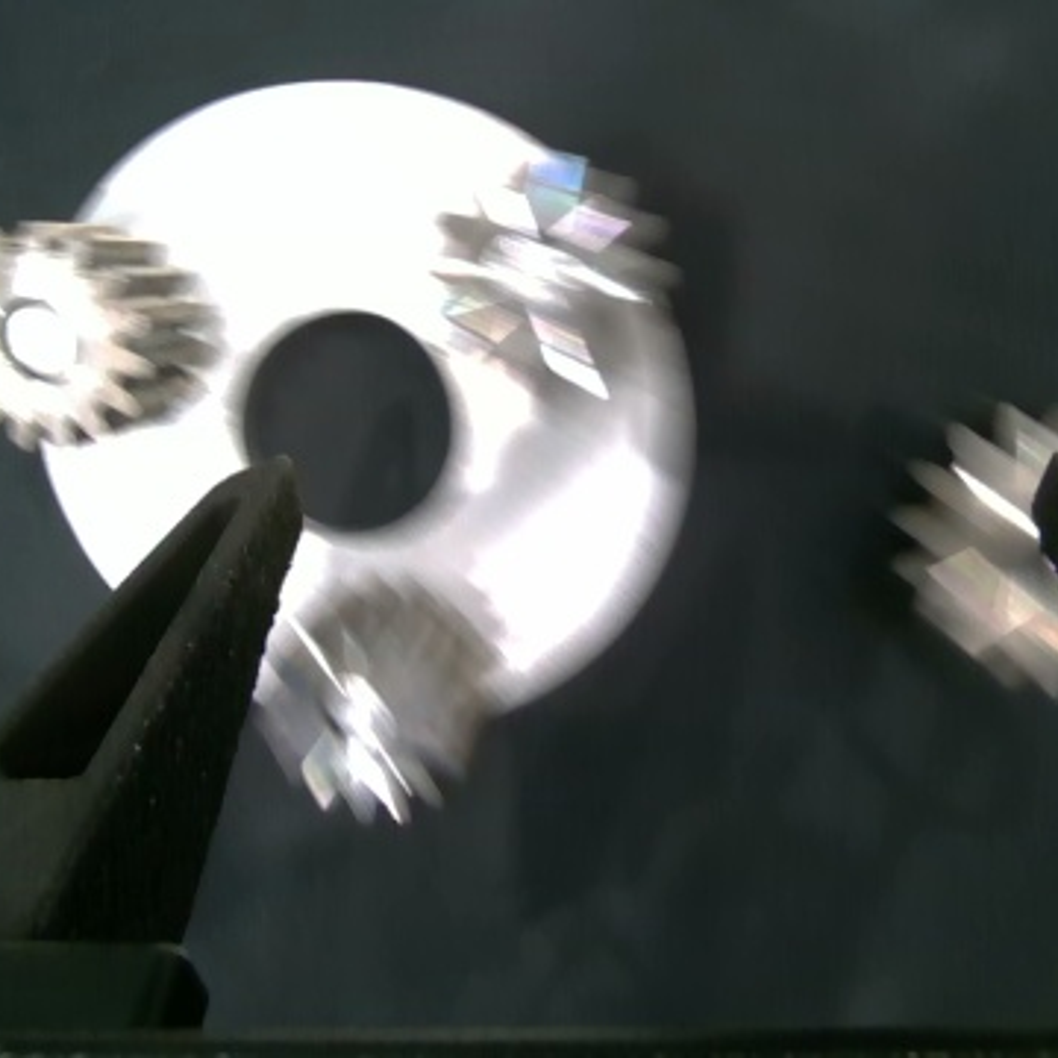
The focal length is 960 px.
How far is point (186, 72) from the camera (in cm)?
19.4
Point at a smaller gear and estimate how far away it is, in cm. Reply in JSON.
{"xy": [74, 339], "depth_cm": 17.4}
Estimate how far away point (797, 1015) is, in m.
0.25
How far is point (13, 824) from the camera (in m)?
0.07
